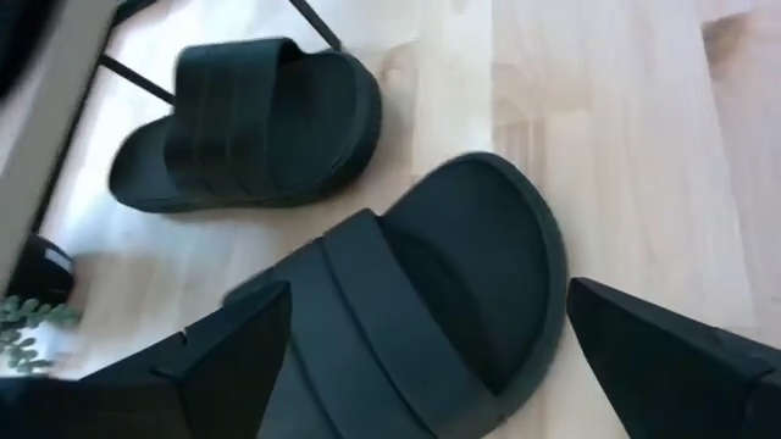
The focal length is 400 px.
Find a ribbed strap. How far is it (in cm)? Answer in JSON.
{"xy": [448, 396], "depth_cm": 14.7}
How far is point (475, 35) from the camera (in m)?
0.23
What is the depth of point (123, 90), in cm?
46.4
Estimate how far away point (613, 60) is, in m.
0.19
